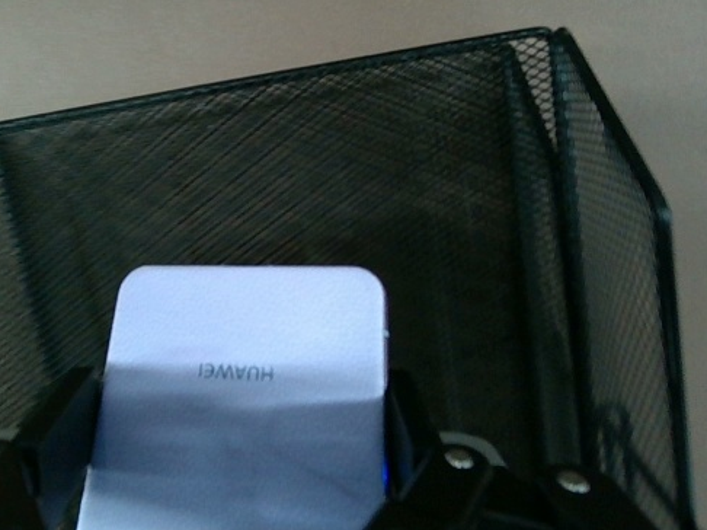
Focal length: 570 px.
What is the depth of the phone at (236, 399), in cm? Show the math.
True span ≈ 7.1 cm
Opposite edges: (101, 399), (384, 399)
Span in pixels = 384 − 101 = 283 px
Distance from the camera = focal length × true span / span in pixels = 570 × 7.1 / 283 = 14.3 cm
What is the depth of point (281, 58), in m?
0.254
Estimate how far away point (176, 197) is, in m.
0.266
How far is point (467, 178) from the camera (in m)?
0.253
